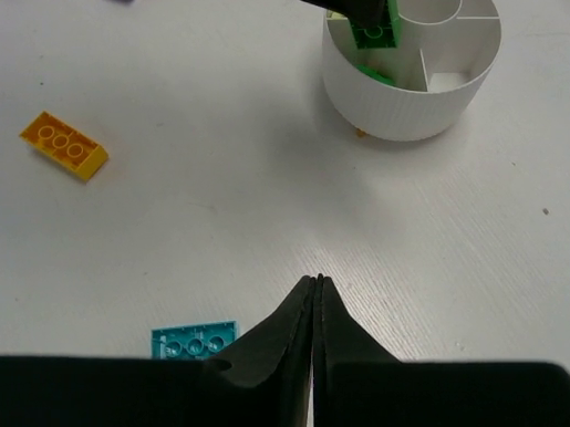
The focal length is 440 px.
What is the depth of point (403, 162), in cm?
41.9
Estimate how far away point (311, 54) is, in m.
0.451
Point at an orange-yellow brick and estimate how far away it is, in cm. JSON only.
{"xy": [62, 146], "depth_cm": 37.5}
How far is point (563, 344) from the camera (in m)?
0.375
